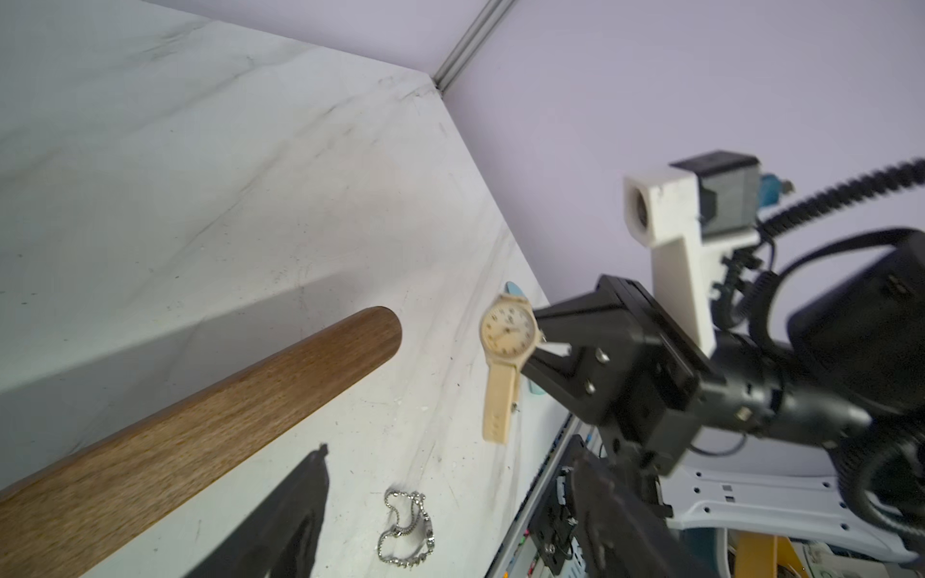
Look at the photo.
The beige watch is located 0.093 meters from the end effector's fingertips.
